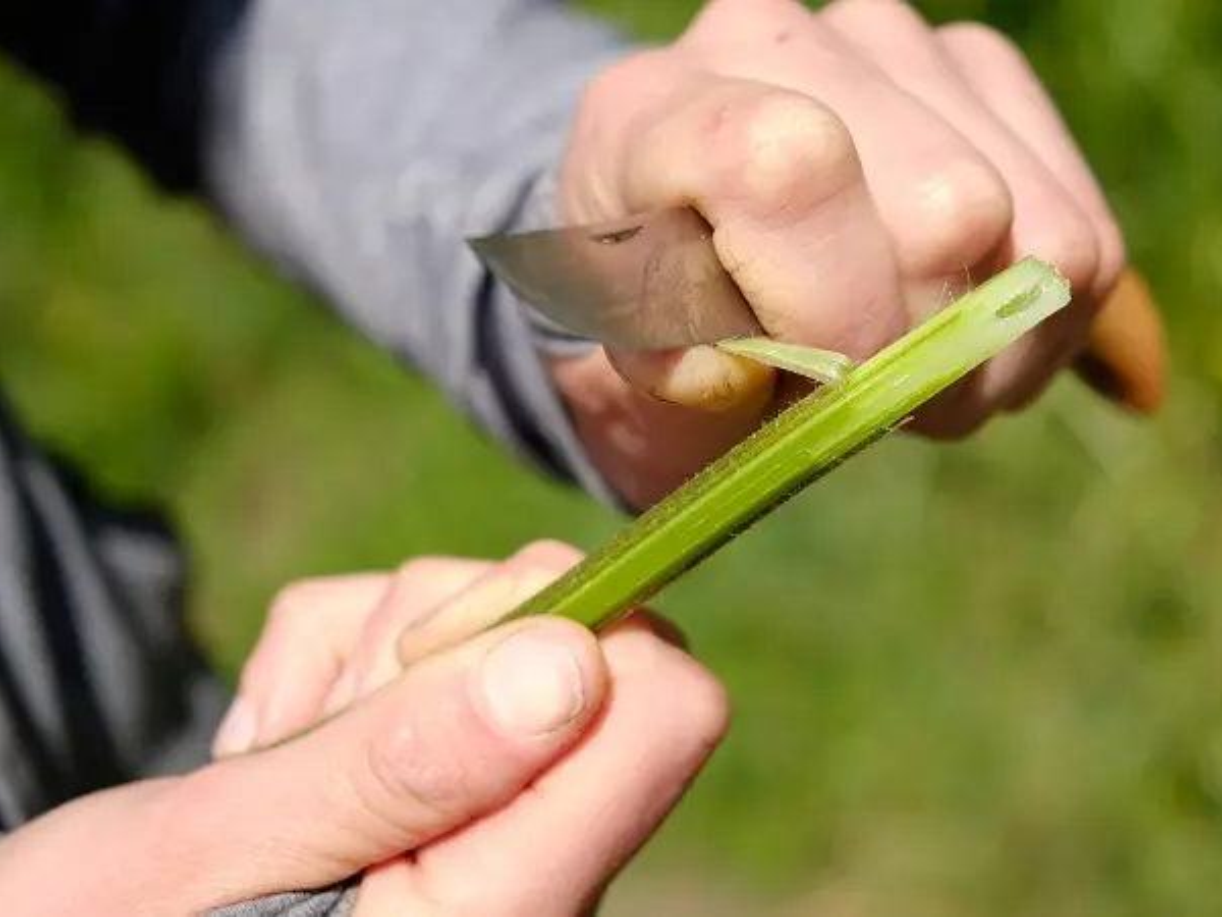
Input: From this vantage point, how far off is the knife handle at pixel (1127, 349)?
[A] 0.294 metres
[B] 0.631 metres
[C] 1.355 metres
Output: [B]
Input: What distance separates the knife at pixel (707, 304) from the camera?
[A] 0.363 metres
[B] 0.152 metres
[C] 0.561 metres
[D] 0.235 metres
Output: [C]
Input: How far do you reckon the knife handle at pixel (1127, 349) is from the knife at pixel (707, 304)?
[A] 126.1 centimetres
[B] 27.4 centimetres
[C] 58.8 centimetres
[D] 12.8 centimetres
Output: [D]
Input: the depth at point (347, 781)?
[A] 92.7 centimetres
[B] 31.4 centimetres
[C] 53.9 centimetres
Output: [C]
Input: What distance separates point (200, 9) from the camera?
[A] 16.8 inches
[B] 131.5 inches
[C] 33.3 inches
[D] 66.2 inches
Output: [C]
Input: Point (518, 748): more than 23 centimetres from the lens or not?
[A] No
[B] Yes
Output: [B]
